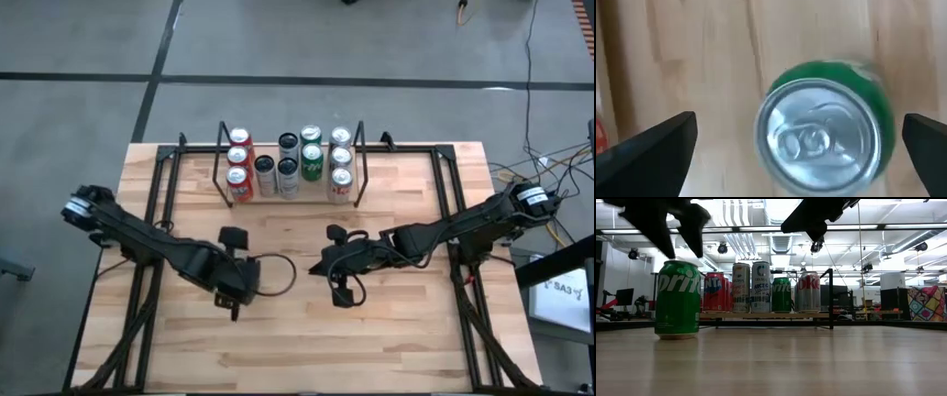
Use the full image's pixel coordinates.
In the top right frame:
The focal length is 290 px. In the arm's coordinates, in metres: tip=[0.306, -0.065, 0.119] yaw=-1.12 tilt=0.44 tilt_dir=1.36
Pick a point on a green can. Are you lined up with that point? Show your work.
Green can: at (825, 133)
Going straight down, the gripper lands at: (807, 118)
Error right in the picture ≈ 0.008 m
Error up in the picture ≈ -0.005 m
Picture right, in the arm's axes = (cos(yaw), sin(yaw)) = (cos(-1.12), sin(-1.12)) = (0.436, -0.900)
Picture up, in the arm's axes = (-sin(yaw), cos(yaw)) = (0.900, 0.436)
Move = error right × picture right + error up × picture up = 0.008 × (0.436, -0.900) + (-0.005) × (0.900, 0.436) = (-0.001, -0.009) m
Target = tip + move = (0.306, -0.065) + (-0.001, -0.009) = (0.305, -0.074) m
Distance to move = √((-0.001)² + (-0.009)²) = 0.009 m
Lined up (within 0.02 m)? 0.009 < 0.02, so yes
